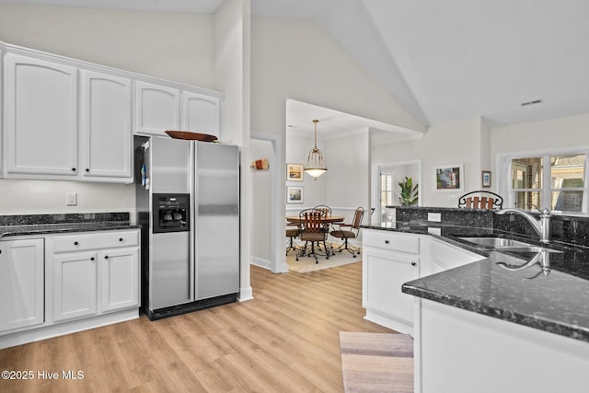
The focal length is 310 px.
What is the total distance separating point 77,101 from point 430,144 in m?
6.24

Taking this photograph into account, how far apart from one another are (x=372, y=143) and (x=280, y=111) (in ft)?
12.7

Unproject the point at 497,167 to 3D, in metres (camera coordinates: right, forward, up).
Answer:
(3.97, 6.08, 0.58)

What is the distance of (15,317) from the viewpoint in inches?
93.2

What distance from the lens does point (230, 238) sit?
341 centimetres

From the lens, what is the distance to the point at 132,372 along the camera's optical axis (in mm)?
2061

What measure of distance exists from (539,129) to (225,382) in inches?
258

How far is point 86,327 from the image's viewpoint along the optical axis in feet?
8.93

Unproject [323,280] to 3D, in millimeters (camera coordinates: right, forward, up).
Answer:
(404, 4332, -1167)

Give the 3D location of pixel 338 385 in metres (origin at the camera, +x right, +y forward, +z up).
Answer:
(0.27, 1.93, -1.17)

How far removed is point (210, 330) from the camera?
2.70 metres

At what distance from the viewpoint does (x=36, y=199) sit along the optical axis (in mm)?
2904

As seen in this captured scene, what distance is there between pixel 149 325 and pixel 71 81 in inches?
90.8

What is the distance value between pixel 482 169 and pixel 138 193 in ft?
19.3

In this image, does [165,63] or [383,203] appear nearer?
[165,63]

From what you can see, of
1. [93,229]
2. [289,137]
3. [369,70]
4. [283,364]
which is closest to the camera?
[283,364]

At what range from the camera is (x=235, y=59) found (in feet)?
11.9

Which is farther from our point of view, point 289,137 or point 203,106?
point 289,137

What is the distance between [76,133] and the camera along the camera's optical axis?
2814 mm

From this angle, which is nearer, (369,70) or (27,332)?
(27,332)

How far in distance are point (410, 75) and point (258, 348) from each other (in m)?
5.09

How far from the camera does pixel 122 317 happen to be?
2.91 m

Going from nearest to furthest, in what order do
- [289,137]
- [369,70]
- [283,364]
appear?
[283,364]
[369,70]
[289,137]
